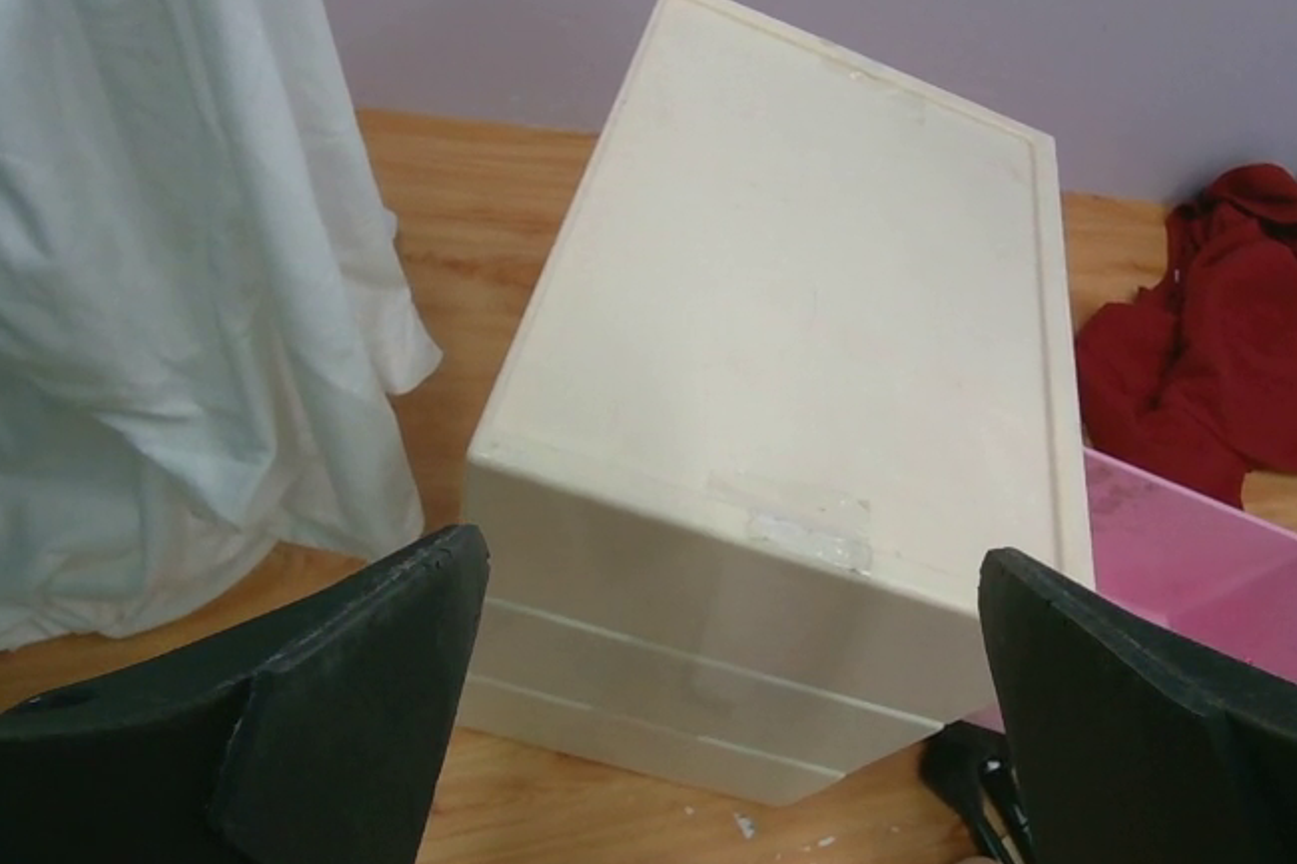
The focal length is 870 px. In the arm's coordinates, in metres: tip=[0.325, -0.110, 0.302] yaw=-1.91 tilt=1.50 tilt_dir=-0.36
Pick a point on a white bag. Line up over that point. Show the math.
White bag: at (134, 424)
Going straight down, the gripper lands at: (536, 857)
Offset right in the image ≈ -0.145 m
Offset up in the image ≈ 0.072 m
Image right, in the arm's axes = (cos(yaw), sin(yaw)) = (cos(-1.91), sin(-1.91)) = (-0.333, -0.943)
Image up, in the arm's axes = (-sin(yaw), cos(yaw)) = (0.943, -0.333)
Move = offset right × image right + offset up × image up = -0.145 × (-0.333, -0.943) + 0.072 × (0.943, -0.333) = (0.116, 0.113) m
New position = tip + move = (0.325, -0.110) + (0.116, 0.113) = (0.441, 0.003) m
Length of the move = √(0.116² + 0.113²) = 0.162 m
Already lined up (within 0.02 m)? 0.162 ≥ 0.02, so no
